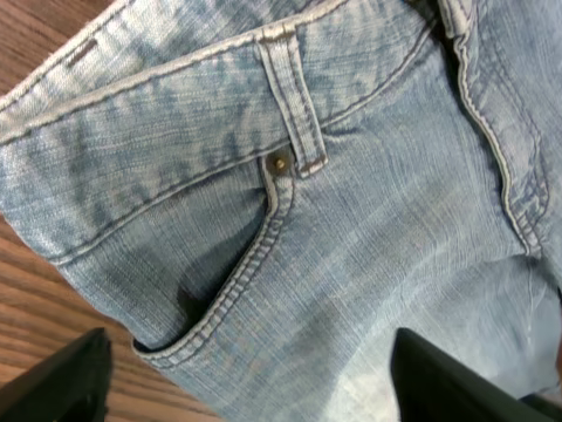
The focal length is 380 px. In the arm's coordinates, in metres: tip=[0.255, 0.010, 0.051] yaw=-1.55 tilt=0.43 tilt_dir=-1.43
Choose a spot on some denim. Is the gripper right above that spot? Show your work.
Denim: pixel (302, 176)
Spot straight below the gripper: (189, 246)
Gap right in the picture ~ 0.049 m
Gap up in the picture ~ 0.021 m
Picture right, in the arm's axes = (cos(yaw), sin(yaw)) = (cos(-1.55), sin(-1.55)) = (0.021, -1.000)
Picture up, in the arm's axes = (-sin(yaw), cos(yaw)) = (1.000, 0.021)
Move = gap right * picture right + gap up * picture up = 0.049 * (0.021, -1.000) + 0.021 * (1.000, 0.021) = (0.022, -0.049) m
Target = tip + move = (0.255, 0.010) + (0.022, -0.049) = (0.277, -0.039) m
Distance to move = sqrt(0.022**2 + (-0.049)**2) = 0.054 m
Lined up (within 0.02 m)? 0.054 >= 0.02, so no
